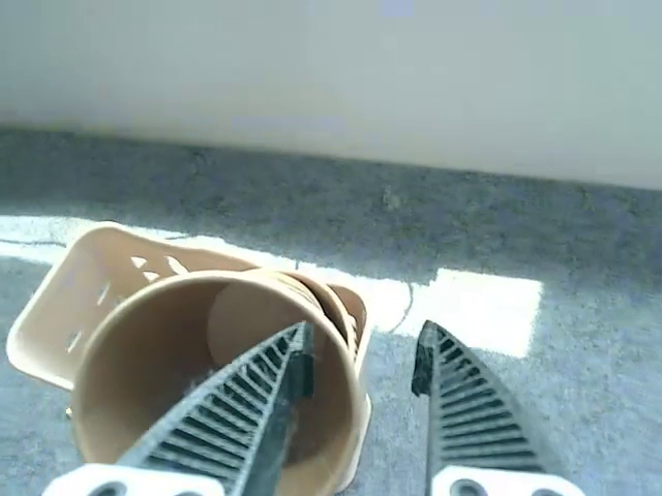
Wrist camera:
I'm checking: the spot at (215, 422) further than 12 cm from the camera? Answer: No
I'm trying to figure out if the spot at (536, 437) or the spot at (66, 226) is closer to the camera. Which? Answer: Looking at the spot at (536, 437) and the spot at (66, 226), the camera sits closer to the spot at (536, 437).
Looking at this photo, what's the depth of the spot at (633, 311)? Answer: Measured from the camera, the spot at (633, 311) is 35.6 cm away.
